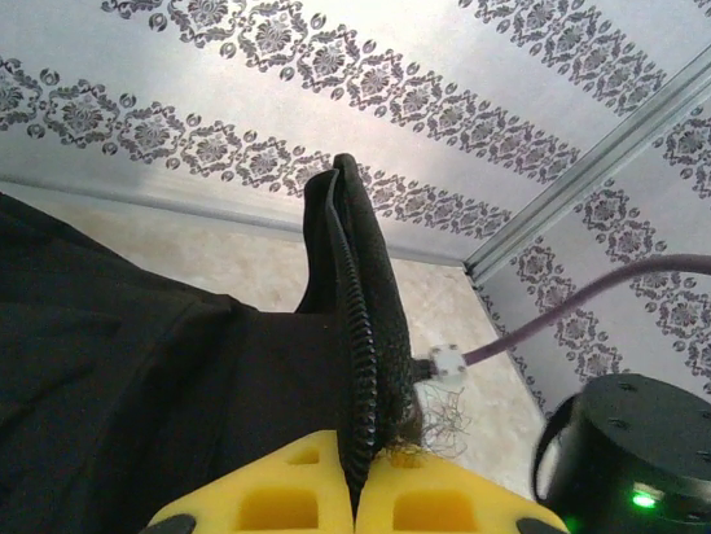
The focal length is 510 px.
Q: Seen from the camera, which is farther off, the spot at pixel (174, 368) or the spot at pixel (645, 389)?
A: The spot at pixel (174, 368).
Q: Give me the range from the camera to the spot at pixel (420, 42).
A: Somewhere near 493 mm.
Q: What depth would a depth sensor at the camera report for the spot at pixel (343, 434)?
A: 81 mm from the camera.
Q: Compare the depth of the spot at pixel (640, 350) and the spot at pixel (258, 123). Which is farther?
A: Looks like the spot at pixel (640, 350).
